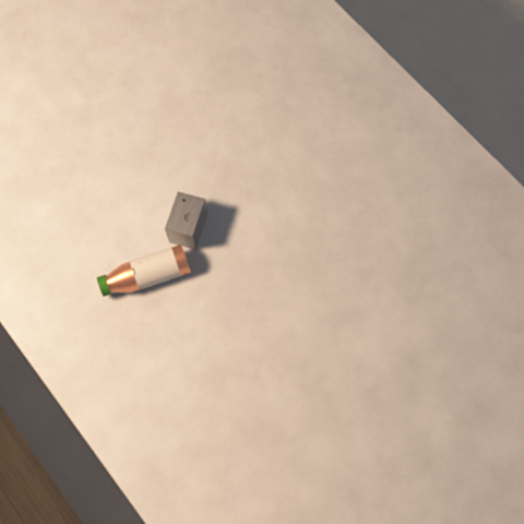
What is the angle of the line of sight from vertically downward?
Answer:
19°.
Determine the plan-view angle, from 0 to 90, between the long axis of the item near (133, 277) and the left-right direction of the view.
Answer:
20°.
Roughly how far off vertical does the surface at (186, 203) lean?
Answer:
88°.
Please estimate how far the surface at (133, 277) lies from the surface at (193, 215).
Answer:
12 cm.
